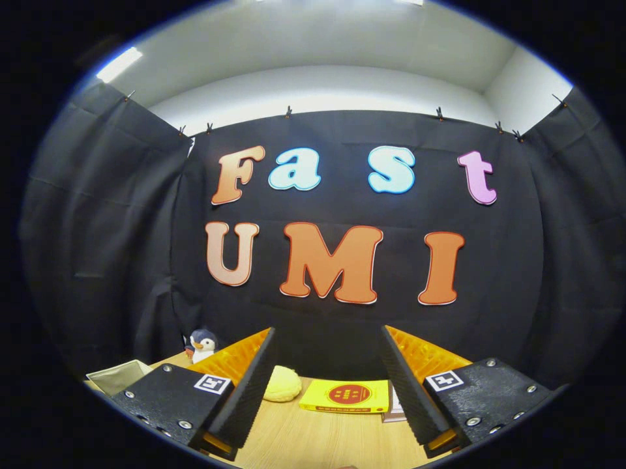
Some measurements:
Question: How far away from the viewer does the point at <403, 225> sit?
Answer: Close to 0.749 meters.

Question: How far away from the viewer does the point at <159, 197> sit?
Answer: Close to 0.972 meters.

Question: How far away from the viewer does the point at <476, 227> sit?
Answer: Close to 0.674 meters.

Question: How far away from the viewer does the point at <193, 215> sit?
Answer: Close to 1.031 meters.

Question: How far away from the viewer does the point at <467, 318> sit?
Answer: Close to 0.605 meters.

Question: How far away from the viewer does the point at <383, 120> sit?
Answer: Close to 0.885 meters.

